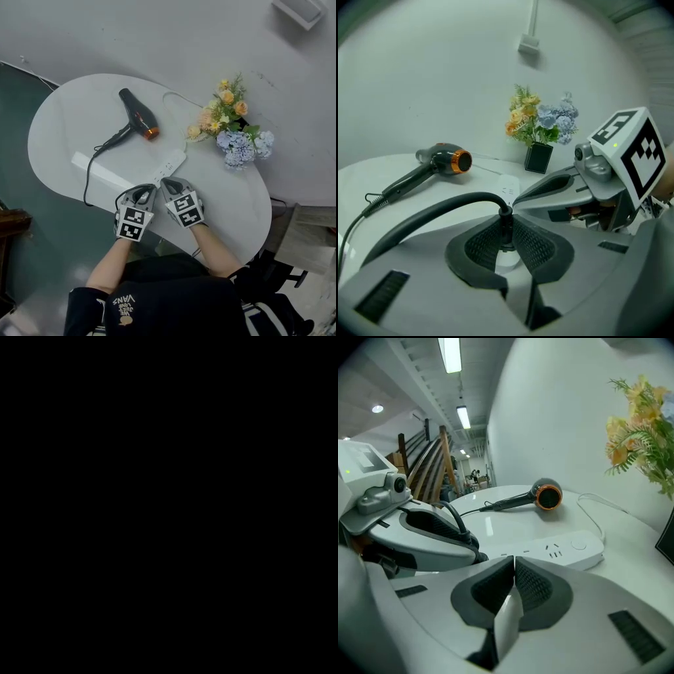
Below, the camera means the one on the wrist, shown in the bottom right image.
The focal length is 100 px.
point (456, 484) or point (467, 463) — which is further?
point (467, 463)

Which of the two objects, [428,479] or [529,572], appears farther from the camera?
[428,479]

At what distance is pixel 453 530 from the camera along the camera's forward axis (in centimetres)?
10.8

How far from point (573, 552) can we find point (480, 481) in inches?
179.35

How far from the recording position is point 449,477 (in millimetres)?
3001

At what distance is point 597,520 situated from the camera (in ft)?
0.630

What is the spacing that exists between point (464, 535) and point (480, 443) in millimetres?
4945

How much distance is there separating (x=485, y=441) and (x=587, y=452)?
469.6 cm

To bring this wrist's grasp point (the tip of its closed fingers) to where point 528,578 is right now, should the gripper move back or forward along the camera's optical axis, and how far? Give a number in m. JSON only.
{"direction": "back", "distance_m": 0.032}

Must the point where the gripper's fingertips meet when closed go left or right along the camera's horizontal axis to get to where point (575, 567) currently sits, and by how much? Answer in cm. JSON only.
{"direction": "right", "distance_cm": 9.9}

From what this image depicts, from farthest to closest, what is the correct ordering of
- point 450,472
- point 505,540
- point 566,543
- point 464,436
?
1. point 464,436
2. point 450,472
3. point 505,540
4. point 566,543

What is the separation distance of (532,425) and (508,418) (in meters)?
0.706

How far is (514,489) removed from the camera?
615 millimetres

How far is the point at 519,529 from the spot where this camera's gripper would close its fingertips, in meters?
0.131

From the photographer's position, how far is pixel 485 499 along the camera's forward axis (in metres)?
0.505

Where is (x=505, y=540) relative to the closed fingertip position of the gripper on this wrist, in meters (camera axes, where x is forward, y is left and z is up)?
(0.105, 0.003, -0.021)

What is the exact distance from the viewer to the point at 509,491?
22.54 inches

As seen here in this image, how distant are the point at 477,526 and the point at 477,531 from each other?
2.7 centimetres

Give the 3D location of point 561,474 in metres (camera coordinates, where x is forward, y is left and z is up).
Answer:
(0.468, -0.288, 0.168)

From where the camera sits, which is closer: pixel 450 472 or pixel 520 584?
pixel 520 584

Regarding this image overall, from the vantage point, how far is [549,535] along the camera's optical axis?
0.641 feet

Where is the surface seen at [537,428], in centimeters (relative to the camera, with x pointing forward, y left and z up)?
(54.5, -20.3, 51.7)

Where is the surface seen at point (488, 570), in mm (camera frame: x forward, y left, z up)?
(73, 16, -53)

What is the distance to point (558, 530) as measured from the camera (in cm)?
20.1

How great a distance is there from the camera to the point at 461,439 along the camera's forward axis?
377.8cm

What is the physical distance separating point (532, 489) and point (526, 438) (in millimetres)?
703

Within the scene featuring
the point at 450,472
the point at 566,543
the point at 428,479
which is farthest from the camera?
the point at 450,472
